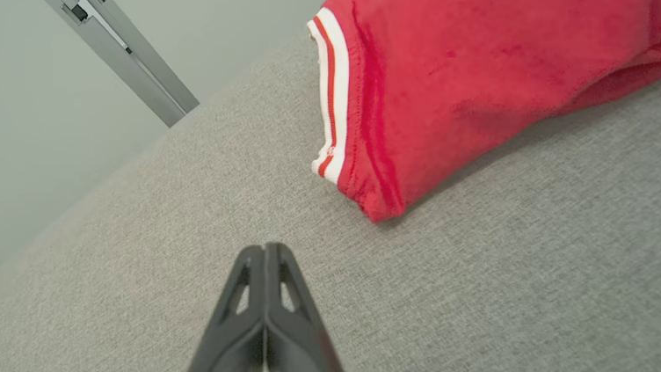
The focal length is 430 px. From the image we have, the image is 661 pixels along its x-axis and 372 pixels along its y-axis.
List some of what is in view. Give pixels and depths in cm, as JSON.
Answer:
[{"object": "garment", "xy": [513, 23], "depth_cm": 20.1}]

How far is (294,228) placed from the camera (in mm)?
238

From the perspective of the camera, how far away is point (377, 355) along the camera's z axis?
175mm

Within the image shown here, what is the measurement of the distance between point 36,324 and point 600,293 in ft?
1.158

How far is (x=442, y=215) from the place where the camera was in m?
0.204

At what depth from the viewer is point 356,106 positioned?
0.220 m

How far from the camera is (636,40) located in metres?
0.190

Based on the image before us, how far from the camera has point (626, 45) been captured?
19.0cm

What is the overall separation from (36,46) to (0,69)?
7.1 cm

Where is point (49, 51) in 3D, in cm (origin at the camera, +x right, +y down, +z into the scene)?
(-44.3, -21.8, 63.5)

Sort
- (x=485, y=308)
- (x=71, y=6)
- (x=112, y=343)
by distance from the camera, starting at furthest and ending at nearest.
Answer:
(x=71, y=6)
(x=112, y=343)
(x=485, y=308)

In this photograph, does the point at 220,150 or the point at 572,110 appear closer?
the point at 572,110

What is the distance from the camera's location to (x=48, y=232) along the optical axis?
43.3 cm

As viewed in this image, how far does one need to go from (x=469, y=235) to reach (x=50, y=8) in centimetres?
69.8

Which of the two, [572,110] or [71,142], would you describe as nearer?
[572,110]

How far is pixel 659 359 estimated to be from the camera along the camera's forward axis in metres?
0.144

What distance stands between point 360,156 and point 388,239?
0.041m

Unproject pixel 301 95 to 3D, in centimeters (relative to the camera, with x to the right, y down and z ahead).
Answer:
(-2.3, -6.7, 33.0)
